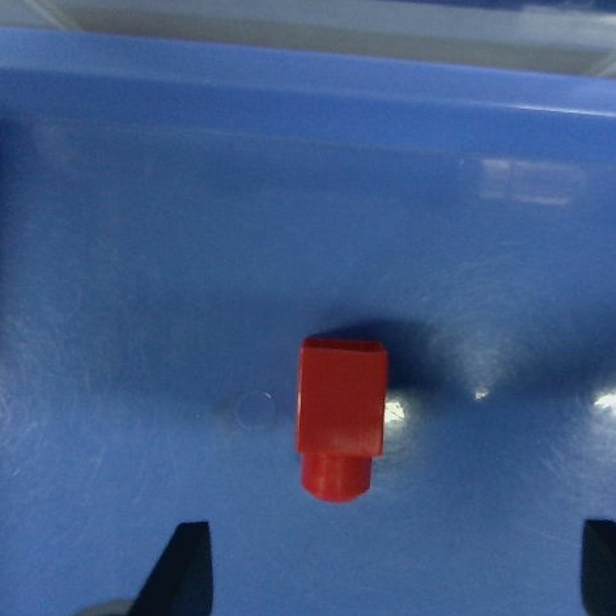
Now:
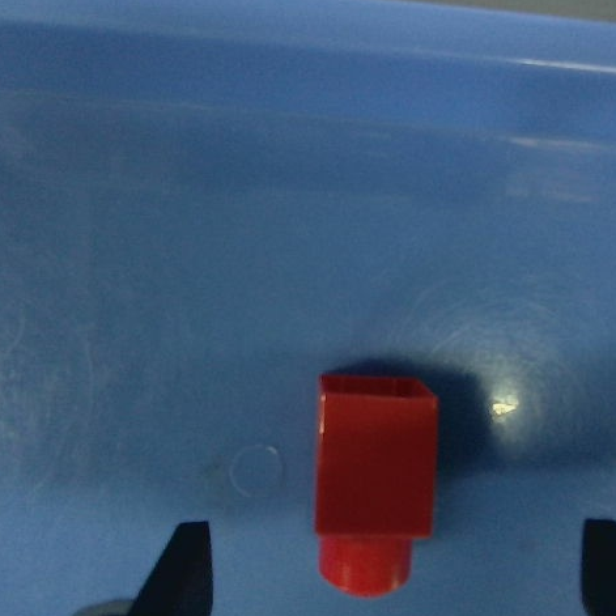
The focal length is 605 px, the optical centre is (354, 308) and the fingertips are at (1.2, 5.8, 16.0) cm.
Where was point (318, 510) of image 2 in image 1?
[299, 438]
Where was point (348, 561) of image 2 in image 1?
[322, 474]
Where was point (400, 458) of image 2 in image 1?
[360, 396]
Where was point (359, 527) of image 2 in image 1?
[329, 449]
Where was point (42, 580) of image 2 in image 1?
[92, 490]
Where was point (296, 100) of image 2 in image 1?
[295, 127]
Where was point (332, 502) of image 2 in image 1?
[308, 427]
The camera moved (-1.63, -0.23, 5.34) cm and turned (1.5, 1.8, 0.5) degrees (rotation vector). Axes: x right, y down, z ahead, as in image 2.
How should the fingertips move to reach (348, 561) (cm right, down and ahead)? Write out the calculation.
Match in image 1: (322, 474)
Lens distortion: small
Corrected for the turn = (322, 474) rotated by (-1.5, -1.8, -0.5) degrees = (304, 492)
Shift in y = 492 − 561 = -69 px
Pixels from centre = 492 − 308 = 184 px
Depth = (focal length × move down − pixels from centre × move ahead) ÷ shift = (605 × (-0.23) − 184 × 5.34) ÷ (-69) = (-139.15 − 982.56) ÷ (-69) = -1121.71 ÷ (-69) = 16.3 cm
Right of the camera = (x − centre x) × depth ÷ focal length = (348 − 354) × 16.3 ÷ 605 = -0.2 cm
Down from the camera = (y − centre y) × depth ÷ focal length = (561 − 308) × 16.3 ÷ 605 = 6.8 cm
From the fingertips = (right, down, depth) − fingertips = (-0.2, 6.8, 16.3) − (1.2, 5.8, 16.0) = (-1.4, 1.0, 0.3) cm
Between the fingers? yes
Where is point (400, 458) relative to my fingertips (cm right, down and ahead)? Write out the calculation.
Match in image 1: (360, 396)
Lens distortion: small
Corrected for the turn = (360, 396) rotated by (-1.5, -1.8, -0.5) degrees = (342, 412)
Shift in x = 342 − 400 = -58 px
Pixels from centre = 342 − 354 = -12 px
Depth = (focal length × move right − pixels from centre × move ahead) ÷ shift = (605 × (-1.63) − (-12) × 5.34) ÷ (-58) = (-986.15 − (-64.08)) ÷ (-58) = -922.07 ÷ (-58) = 15.9 cm
Right of the camera = (x − centre x) × depth ÷ focal length = (400 − 354) × 15.9 ÷ 605 = 1.2 cm
Down from the camera = (y − centre y) × depth ÷ focal length = (458 − 308) × 15.9 ÷ 605 = 3.9 cm
From the fingertips = (right, down, depth) − fingertips = (1.2, 3.9, 15.9) − (1.2, 5.8, 16.0) = (0.0, -1.9, -0.1) cm
Between the fingers? no
